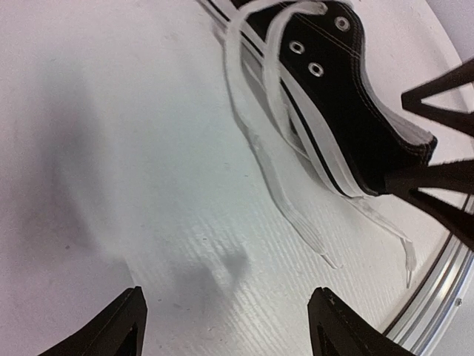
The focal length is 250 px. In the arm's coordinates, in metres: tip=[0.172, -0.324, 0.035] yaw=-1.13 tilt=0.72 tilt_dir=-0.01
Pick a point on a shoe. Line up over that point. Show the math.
Shoe: at (306, 44)
Where the gripper would land: (207, 281)
Gap right in the picture ≈ 0.047 m
Gap up in the picture ≈ 0.133 m
Picture right, in the arm's axes = (cos(yaw), sin(yaw)) = (cos(-1.13), sin(-1.13)) = (0.427, -0.904)
Picture up, in the arm's axes = (-sin(yaw), cos(yaw)) = (0.904, 0.427)
Move = gap right × picture right + gap up × picture up = 0.047 × (0.427, -0.904) + 0.133 × (0.904, 0.427) = (0.140, 0.014) m
Goal = tip + move = (0.172, -0.324) + (0.140, 0.014) = (0.312, -0.310) m
Length of the move = √(0.140² + 0.014²) = 0.141 m
Lined up already (within 0.02 m)? 0.141 ≥ 0.02, so no
